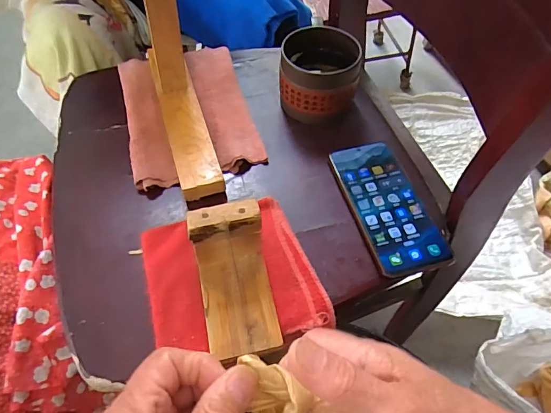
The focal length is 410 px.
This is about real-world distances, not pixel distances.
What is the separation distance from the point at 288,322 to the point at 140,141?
10.69 inches

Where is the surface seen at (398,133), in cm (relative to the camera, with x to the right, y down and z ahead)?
(15.6, -9.3, 51.9)

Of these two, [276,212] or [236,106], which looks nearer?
[276,212]

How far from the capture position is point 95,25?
0.624m

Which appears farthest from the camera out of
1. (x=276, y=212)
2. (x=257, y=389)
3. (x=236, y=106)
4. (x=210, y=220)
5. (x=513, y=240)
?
(x=513, y=240)

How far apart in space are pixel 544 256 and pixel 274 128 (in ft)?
2.069

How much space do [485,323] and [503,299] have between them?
0.058 meters

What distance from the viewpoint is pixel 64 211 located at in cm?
43.6

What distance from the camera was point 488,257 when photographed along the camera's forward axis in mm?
834

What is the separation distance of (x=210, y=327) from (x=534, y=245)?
2.461ft

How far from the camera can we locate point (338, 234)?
1.390ft

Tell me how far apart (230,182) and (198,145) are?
5.5 centimetres

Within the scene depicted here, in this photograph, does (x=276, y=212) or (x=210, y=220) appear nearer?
(x=210, y=220)

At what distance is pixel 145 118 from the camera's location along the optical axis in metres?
0.508

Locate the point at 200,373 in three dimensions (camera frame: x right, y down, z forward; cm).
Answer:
(-4.2, 9.3, 23.0)

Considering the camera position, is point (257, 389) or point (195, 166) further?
point (195, 166)

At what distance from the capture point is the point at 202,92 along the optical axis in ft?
1.756

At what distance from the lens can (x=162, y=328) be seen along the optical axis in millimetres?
362

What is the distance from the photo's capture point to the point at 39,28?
60.2 centimetres

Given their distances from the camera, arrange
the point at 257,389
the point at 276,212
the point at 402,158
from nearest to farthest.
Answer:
the point at 257,389
the point at 276,212
the point at 402,158

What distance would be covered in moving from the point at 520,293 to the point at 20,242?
0.894m

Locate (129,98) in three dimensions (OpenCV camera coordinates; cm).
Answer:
(-18.9, -14.0, 53.3)

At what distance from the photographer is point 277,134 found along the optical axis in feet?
1.688
